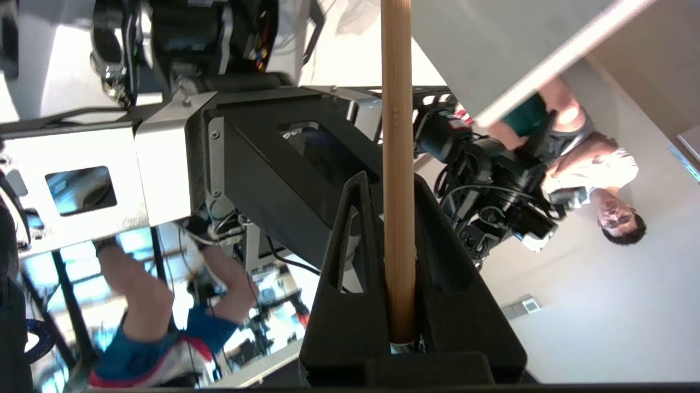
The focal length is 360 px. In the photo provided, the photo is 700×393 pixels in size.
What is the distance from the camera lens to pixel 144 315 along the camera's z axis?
1.12 meters

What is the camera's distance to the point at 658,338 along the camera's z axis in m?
1.90

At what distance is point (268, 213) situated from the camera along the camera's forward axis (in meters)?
0.40

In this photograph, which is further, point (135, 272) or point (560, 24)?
point (135, 272)

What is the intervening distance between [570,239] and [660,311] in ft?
1.81

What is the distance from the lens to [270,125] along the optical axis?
0.42 m

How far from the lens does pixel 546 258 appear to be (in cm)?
224.8

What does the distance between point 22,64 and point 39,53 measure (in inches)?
1.77

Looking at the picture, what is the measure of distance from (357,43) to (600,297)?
200.5 centimetres

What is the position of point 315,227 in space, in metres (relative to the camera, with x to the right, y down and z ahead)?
(-0.030, 0.025, 0.330)

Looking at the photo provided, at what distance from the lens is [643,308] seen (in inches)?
75.57

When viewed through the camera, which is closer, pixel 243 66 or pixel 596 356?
pixel 243 66

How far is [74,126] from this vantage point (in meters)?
0.33

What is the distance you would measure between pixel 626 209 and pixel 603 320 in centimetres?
70.2

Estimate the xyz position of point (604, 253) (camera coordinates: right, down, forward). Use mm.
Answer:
(1472, 305, 2011)

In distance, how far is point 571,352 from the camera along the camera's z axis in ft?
7.29

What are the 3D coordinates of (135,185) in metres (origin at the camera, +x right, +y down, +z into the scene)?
(-0.236, -0.017, 0.395)

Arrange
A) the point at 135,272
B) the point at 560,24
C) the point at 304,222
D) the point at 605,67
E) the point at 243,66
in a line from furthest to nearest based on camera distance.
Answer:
the point at 605,67 > the point at 135,272 > the point at 243,66 > the point at 304,222 > the point at 560,24

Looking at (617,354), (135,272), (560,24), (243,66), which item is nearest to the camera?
(560,24)

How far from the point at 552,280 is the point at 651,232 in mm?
596

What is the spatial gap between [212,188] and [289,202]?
0.16m

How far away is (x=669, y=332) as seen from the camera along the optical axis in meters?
1.87
